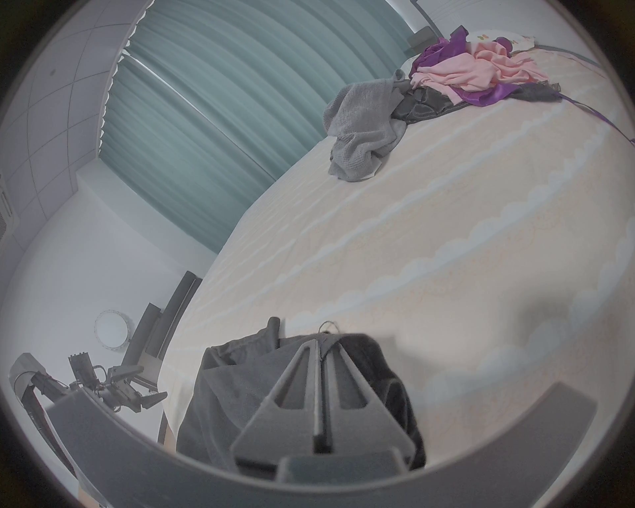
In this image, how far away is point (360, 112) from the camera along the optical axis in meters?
0.229

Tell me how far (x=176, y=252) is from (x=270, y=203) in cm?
214.8

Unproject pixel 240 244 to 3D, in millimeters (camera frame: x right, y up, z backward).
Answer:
(-301, 38, -640)

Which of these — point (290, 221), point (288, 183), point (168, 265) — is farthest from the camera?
point (168, 265)

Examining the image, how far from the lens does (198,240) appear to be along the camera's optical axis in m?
2.239

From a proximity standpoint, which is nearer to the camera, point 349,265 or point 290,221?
point 349,265

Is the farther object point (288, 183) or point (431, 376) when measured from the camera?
point (288, 183)

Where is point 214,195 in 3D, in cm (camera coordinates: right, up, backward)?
(-116.1, 65.6, -169.7)

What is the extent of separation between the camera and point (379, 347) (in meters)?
0.098

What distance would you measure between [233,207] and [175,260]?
1159 mm

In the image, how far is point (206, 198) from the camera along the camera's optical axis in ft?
5.653

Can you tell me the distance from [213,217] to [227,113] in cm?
123.1

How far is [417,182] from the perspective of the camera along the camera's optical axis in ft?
0.532

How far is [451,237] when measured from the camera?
0.345 feet

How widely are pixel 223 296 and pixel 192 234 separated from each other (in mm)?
2379

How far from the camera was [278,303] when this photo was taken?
0.208 m

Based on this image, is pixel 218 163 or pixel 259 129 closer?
pixel 259 129

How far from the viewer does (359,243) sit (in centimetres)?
17.2

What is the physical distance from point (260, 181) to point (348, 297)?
5.620 ft

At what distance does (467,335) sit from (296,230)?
0.282 metres

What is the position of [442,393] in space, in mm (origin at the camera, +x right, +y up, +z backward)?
(63, -70, -59)

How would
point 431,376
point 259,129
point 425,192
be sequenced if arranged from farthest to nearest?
point 259,129 → point 425,192 → point 431,376

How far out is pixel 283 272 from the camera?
24.6 centimetres
